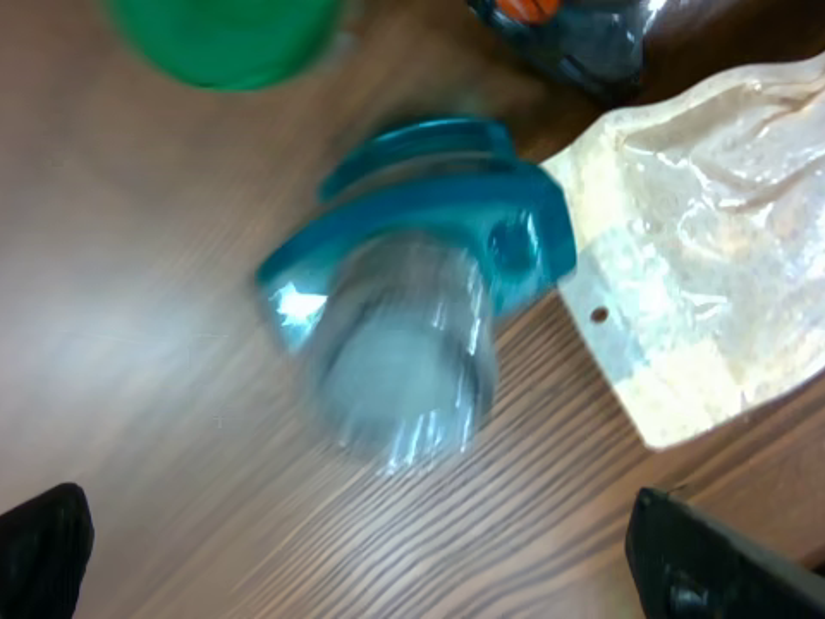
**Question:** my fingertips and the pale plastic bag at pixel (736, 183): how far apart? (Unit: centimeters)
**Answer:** Around 19.1 cm to the pale plastic bag.

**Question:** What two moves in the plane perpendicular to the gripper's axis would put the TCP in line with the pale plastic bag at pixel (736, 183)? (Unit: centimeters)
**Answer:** The gripper should go 13.6 cm right and 2.9 cm up.

